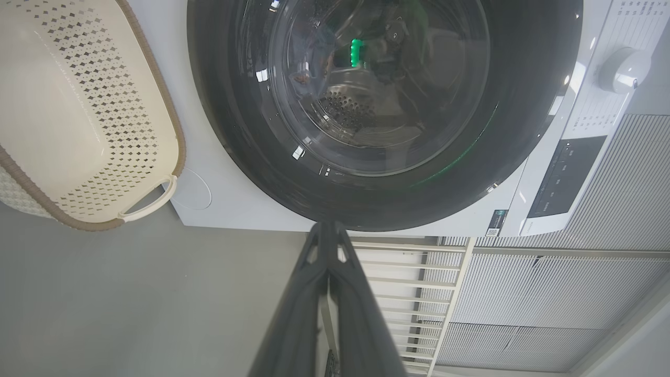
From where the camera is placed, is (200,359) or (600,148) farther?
(200,359)

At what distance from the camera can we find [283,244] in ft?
4.14

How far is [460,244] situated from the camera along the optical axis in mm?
1472

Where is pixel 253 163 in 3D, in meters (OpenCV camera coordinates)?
(-0.124, -0.032, 0.385)

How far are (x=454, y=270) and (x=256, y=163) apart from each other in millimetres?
1601

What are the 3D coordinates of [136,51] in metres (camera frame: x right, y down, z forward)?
(-0.280, -0.188, 0.342)

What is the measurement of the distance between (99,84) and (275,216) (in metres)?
0.35

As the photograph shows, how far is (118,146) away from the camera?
411 millimetres

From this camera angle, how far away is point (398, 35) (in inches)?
12.96

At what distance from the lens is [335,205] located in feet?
1.35

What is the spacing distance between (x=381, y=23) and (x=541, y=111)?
22.8cm

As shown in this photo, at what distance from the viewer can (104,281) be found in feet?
1.33

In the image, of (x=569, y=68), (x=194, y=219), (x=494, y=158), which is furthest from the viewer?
(x=194, y=219)

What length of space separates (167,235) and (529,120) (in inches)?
26.81

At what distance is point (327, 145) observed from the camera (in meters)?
0.43

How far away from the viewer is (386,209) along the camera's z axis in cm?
40.4

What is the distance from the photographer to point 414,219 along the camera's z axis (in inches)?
15.72

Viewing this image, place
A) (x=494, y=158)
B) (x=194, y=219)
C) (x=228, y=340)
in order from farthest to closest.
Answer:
(x=228, y=340) > (x=194, y=219) > (x=494, y=158)

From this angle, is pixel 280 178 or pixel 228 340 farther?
pixel 228 340

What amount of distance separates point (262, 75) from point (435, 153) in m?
0.27

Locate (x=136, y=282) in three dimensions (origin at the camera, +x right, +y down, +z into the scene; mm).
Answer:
(-377, 186, 467)

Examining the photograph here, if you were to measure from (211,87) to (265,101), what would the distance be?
7.2 cm
